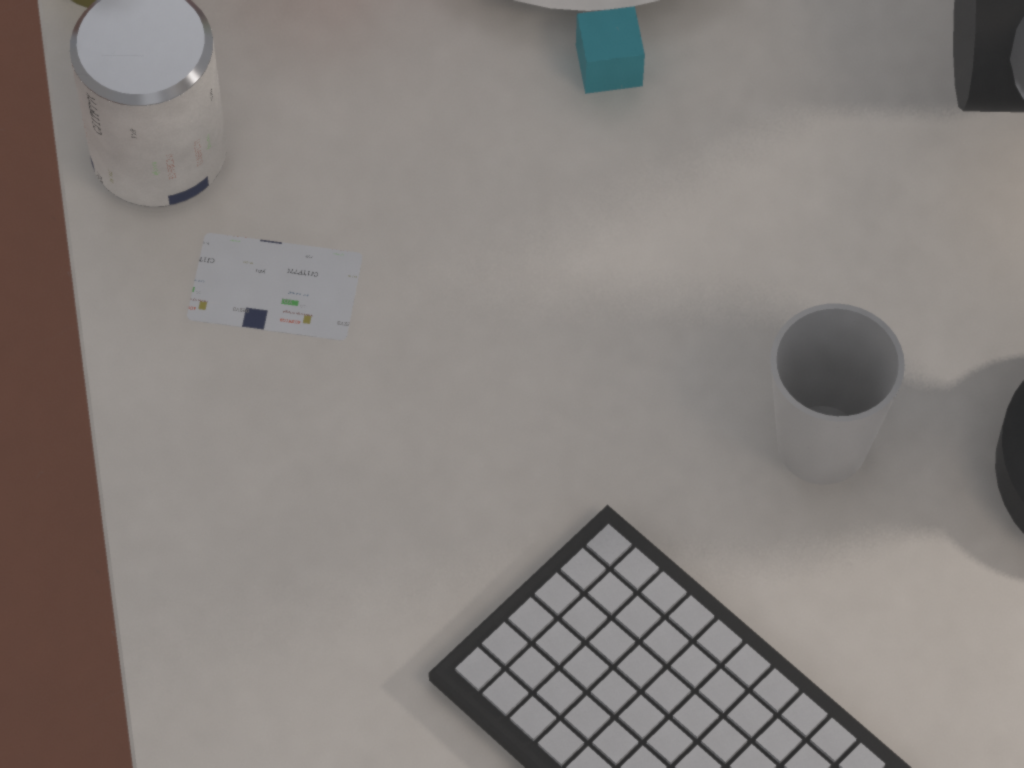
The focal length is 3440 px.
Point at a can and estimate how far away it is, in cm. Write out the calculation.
Location: (149, 98)
Edges: (81, 110), (219, 91)
Span in the image = sqrt((219 - 81)^2 + (110 - 91)^2) = 139 px
Physical span: about 7.2 cm
Distance from the camera = focal length * physical span / span in the image = 3440 * 7.2 / 139 = 178.2 cm
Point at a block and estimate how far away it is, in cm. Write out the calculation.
Location: (610, 49)
Edges: (605, 10), (615, 89)
Span in the image = sqrt((615 - 605)^2 + (89 - 10)^2) = 80 px
Physical span: about 4.3 cm
Distance from the camera = focal length * physical span / span in the image = 3440 * 4.3 / 80 = 184.9 cm
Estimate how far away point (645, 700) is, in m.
1.702
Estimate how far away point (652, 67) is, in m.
1.896
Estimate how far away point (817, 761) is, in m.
1.687
